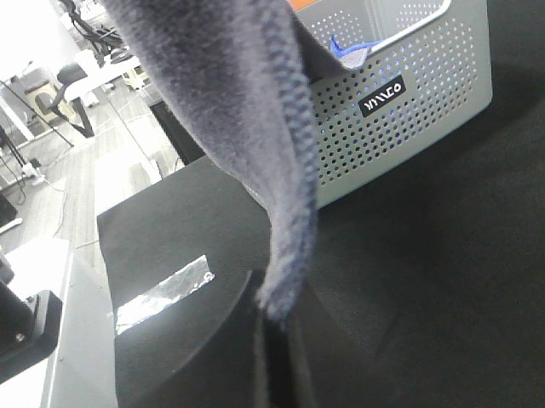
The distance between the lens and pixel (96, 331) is 1.5 m.
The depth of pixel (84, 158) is 3.9 m.
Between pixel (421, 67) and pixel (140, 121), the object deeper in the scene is pixel (140, 121).
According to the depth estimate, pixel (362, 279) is 0.4 m from the camera.
